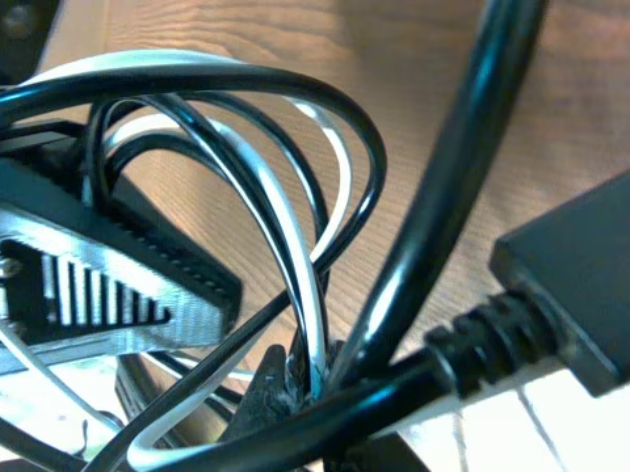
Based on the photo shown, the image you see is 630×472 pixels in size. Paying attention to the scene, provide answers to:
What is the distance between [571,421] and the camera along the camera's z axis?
16.3 centimetres

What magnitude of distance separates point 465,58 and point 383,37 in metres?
0.059

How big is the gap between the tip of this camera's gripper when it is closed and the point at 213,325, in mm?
38

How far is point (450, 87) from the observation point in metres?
0.207

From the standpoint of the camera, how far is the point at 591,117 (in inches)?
6.36

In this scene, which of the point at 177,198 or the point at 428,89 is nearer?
the point at 428,89

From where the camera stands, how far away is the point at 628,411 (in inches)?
5.93

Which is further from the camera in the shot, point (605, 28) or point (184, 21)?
point (184, 21)

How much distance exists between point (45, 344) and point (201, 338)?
0.046 meters

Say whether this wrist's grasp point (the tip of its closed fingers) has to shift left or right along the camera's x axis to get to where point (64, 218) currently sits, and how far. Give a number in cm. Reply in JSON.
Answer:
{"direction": "left", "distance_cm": 6.3}

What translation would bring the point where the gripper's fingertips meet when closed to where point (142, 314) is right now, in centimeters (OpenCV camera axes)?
(-4.6, -1.2, 2.6)

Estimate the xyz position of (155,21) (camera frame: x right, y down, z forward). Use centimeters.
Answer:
(-21.1, -28.3, 54.9)

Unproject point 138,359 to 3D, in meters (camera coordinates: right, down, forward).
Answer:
(-0.234, 0.165, 0.555)

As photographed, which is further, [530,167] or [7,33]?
[530,167]

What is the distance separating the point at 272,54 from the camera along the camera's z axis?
32.8cm

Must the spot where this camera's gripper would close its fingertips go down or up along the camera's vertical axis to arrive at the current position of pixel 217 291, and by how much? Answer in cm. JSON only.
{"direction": "up", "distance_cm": 1.8}

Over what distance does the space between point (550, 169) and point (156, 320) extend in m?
0.157

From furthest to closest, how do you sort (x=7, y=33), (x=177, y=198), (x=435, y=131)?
(x=177, y=198) → (x=435, y=131) → (x=7, y=33)

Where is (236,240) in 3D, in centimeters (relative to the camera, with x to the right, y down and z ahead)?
(-6.7, 0.4, 36.3)

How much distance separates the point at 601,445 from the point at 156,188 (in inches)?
19.18

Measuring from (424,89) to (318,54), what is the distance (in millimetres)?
97

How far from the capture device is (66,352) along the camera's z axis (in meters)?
0.123

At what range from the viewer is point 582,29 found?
164 millimetres

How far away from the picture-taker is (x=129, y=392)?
53.3 centimetres

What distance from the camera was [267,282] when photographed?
32.4 centimetres

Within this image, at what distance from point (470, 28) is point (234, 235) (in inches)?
9.40

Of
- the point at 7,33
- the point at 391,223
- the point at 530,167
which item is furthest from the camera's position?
the point at 391,223
